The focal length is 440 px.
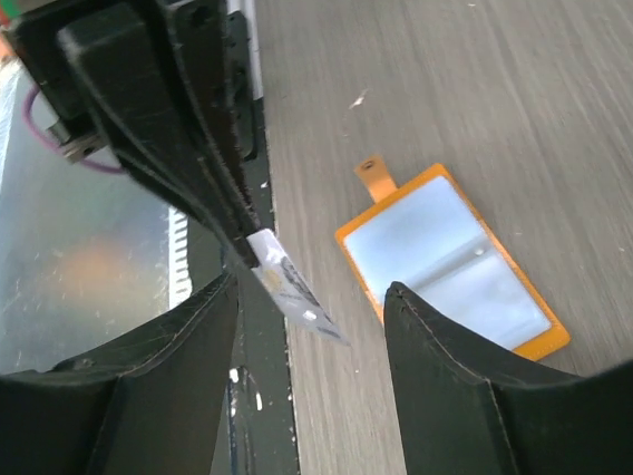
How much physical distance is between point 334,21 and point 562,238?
0.997 feet

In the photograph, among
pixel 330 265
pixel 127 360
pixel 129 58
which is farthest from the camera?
pixel 330 265

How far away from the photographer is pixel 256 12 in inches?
19.66

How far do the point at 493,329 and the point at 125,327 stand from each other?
356 millimetres

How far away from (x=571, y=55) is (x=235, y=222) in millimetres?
295

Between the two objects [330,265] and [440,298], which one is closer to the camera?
[440,298]

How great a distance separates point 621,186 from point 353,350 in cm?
21.8

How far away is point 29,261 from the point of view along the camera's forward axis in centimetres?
56.1

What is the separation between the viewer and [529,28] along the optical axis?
0.34m

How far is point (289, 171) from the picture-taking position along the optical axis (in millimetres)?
415

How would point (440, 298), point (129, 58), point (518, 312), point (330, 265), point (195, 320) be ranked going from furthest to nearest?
point (330, 265) > point (440, 298) > point (518, 312) > point (129, 58) > point (195, 320)

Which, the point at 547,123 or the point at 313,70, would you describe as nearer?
the point at 547,123

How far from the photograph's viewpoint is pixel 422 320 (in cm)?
10.3

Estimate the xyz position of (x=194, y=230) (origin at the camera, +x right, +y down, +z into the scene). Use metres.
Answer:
(-0.124, -0.007, 0.445)

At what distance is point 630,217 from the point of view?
0.914ft

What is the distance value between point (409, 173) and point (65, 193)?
458 millimetres

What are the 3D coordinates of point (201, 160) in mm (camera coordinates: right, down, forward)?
(-45, -30, 169)

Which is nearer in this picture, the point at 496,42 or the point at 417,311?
the point at 417,311

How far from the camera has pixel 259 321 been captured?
0.38 metres

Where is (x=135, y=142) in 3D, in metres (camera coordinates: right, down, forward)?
(-0.063, -0.033, 0.151)

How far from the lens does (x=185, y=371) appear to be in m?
0.09

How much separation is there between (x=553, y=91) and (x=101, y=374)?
1.169ft

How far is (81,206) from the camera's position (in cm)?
54.3
